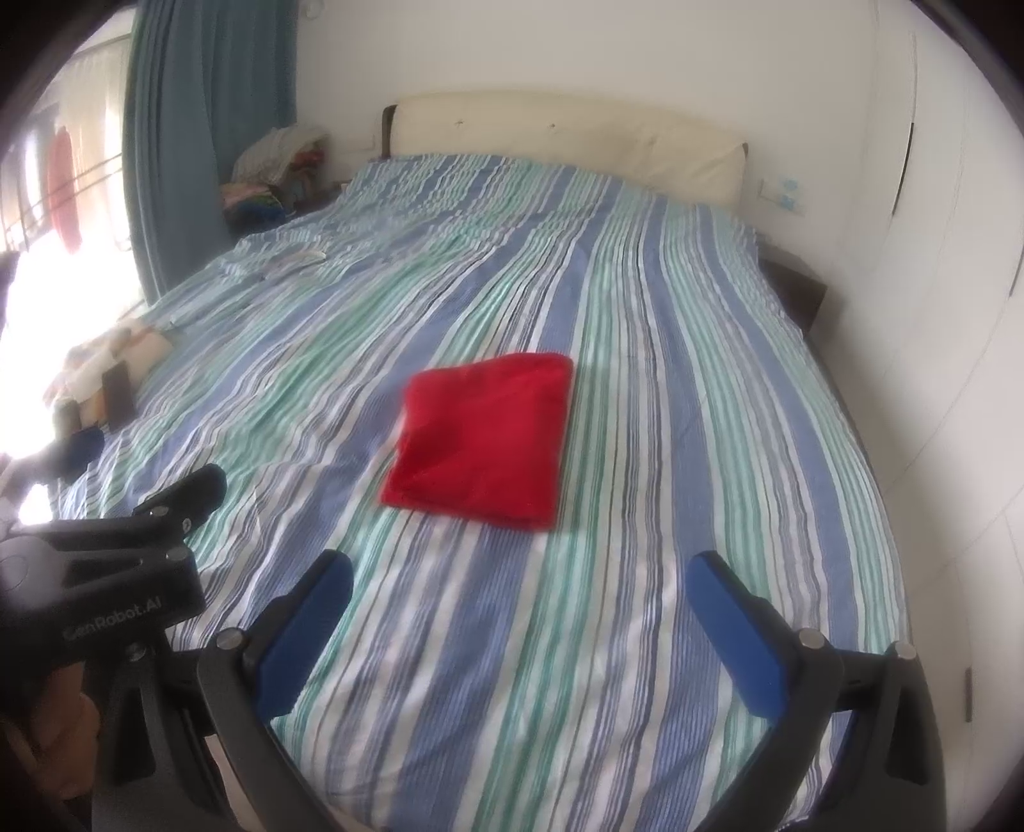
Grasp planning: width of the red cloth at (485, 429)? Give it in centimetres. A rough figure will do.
Somewhere near 18 centimetres.
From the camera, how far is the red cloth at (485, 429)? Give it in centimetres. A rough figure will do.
Looks like 43 centimetres.
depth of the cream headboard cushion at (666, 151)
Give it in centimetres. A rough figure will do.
119 centimetres.
